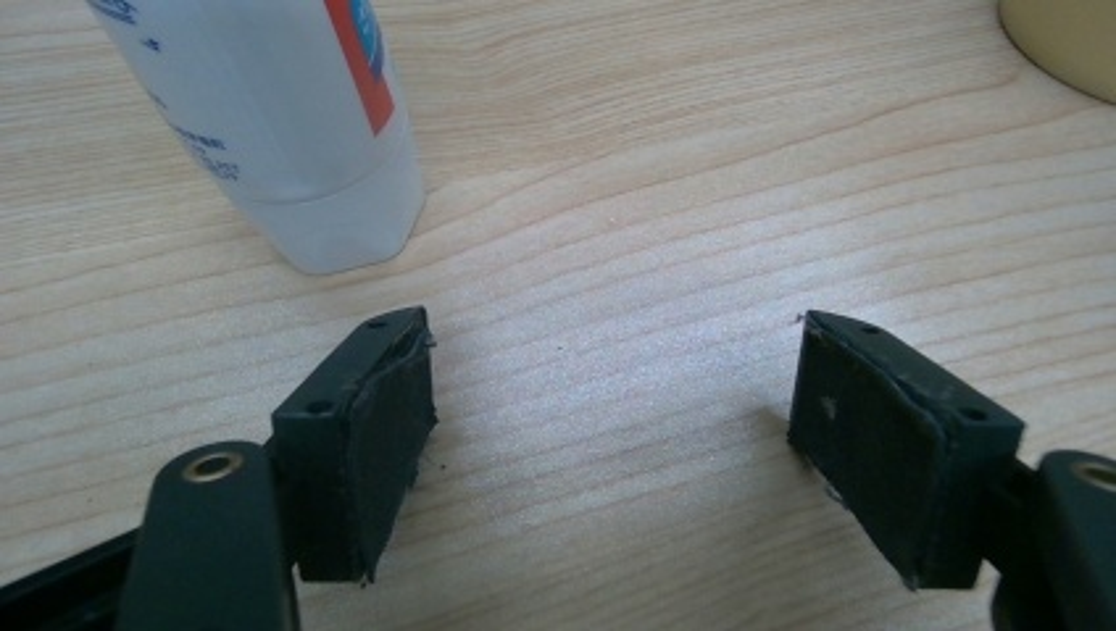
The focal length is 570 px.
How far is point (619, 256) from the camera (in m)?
0.12
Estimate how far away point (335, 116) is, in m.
0.09
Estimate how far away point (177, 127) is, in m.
0.09
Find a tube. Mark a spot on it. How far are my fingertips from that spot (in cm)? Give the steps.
Where the fingertips would meet: pixel (607, 353), depth ≈ 11.4 cm
Tube: pixel (282, 124), depth ≈ 8.5 cm
Forward = object depth - fingertip depth = 8.5 - 11.4 = -2.9 cm
Right of the fingertips ≈ -5.1 cm
Down from the fingertips ≈ -3.6 cm
Distance = sqrt(forward^2 + right^2 + down^2) = sqrt((-2.9)^2 + (-5.1)^2 + (-3.6)^2) = 6.9 cm
